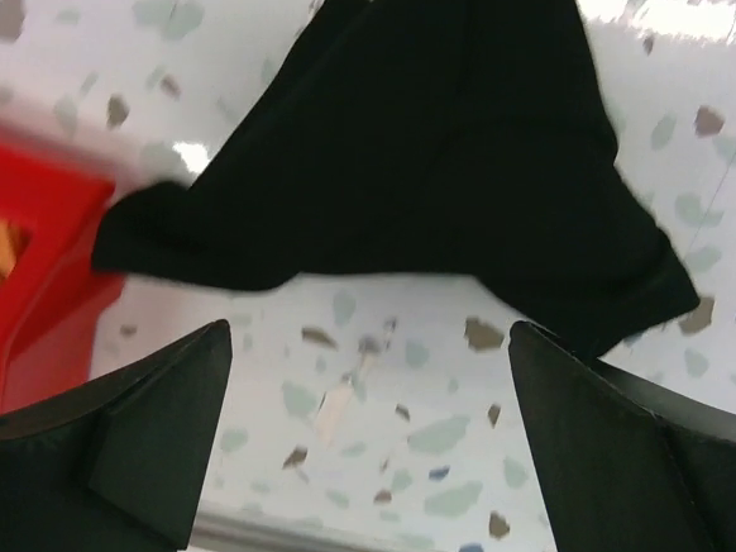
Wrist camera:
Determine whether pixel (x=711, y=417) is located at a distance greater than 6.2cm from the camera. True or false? true
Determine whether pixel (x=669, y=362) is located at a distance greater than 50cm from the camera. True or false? false
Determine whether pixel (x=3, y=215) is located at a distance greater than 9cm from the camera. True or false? true
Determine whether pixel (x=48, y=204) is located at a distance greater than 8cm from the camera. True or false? true
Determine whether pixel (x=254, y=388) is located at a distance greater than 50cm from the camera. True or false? false
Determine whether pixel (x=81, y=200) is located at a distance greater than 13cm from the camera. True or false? true
